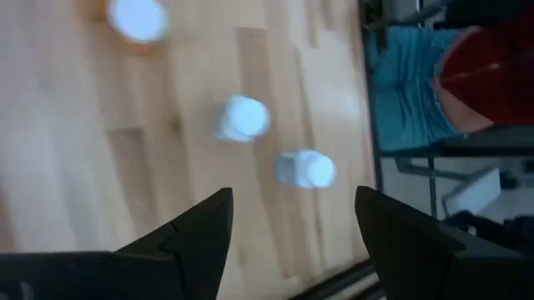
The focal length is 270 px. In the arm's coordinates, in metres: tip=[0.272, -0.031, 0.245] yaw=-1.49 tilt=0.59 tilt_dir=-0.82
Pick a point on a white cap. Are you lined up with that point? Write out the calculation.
White cap: pixel (138, 17)
Going straight down, the gripper lands at: (184, 169)
Gap right in the picture ≈ -0.053 m
Gap up in the picture ≈ 0.147 m
Picture right, in the arm's axes = (cos(yaw), sin(yaw)) = (cos(-1.49), sin(-1.49)) = (0.081, -0.997)
Picture up, in the arm's axes = (-sin(yaw), cos(yaw)) = (0.997, 0.081)
Move = gap right × picture right + gap up × picture up = -0.053 × (0.081, -0.997) + 0.147 × (0.997, 0.081) = (0.142, 0.065) m
New position = tip + move = (0.272, -0.031) + (0.142, 0.065) = (0.414, 0.034) m
Distance to move = √(0.142² + 0.065²) = 0.156 m
Lined up (within 0.02 m)? 0.156 ≥ 0.02, so no
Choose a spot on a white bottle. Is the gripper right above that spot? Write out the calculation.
White bottle: pixel (304, 167)
Going straight down, the gripper lands at: (184, 169)
Gap right in the picture ≈ 0.132 m
Gap up in the picture ≈ 0.002 m
Picture right, in the arm's axes = (cos(yaw), sin(yaw)) = (cos(-1.49), sin(-1.49)) = (0.081, -0.997)
Picture up, in the arm's axes = (-sin(yaw), cos(yaw)) = (0.997, 0.081)
Move = gap right × picture right + gap up × picture up = 0.132 × (0.081, -0.997) + 0.002 × (0.997, 0.081) = (0.013, -0.131) m
New position = tip + move = (0.272, -0.031) + (0.013, -0.131) = (0.285, -0.162) m
Distance to move = √(0.013² + (-0.131)²) = 0.132 m
Lined up (within 0.02 m)? 0.132 ≥ 0.02, so no
